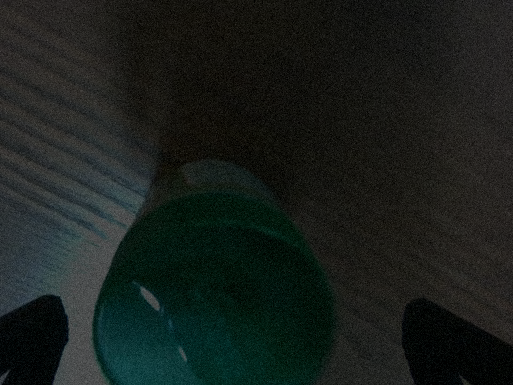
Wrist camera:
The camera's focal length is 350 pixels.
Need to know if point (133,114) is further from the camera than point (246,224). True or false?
true

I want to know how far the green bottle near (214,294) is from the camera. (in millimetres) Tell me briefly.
Measured from the camera, the green bottle near (214,294) is 89 millimeters away.

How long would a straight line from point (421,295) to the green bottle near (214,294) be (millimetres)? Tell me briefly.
The vector from point (421,295) to the green bottle near (214,294) has a length of 160 millimeters.

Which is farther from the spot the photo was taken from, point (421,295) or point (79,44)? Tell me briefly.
Of point (421,295) and point (79,44), the camera is farther from point (421,295).

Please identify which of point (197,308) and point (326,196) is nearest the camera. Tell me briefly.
Measured from the camera, the closer of point (197,308) and point (326,196) is point (197,308).

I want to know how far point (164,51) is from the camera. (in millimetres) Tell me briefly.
Looking through the camera, point (164,51) is about 149 millimeters away.

